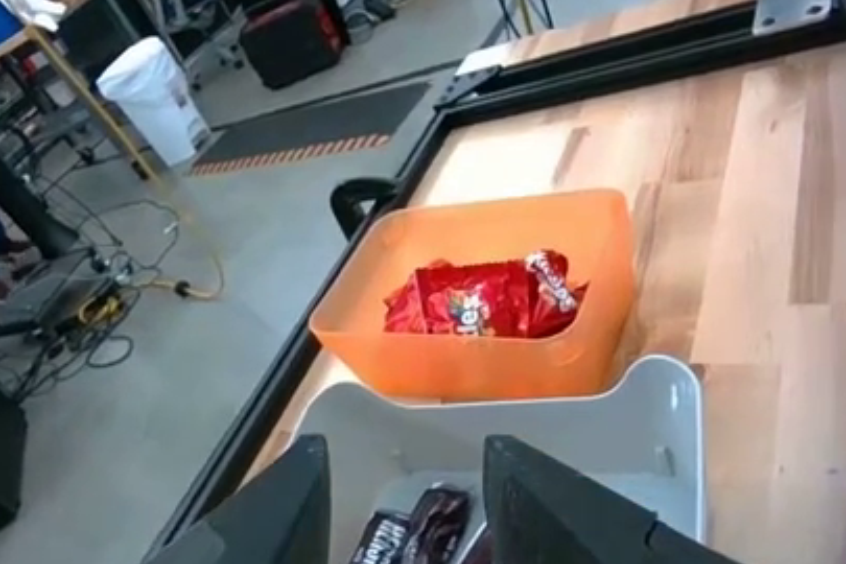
[request] Let's figure out how wide the white bin near 143,80 is.
[reply] Maybe 0.39 meters.
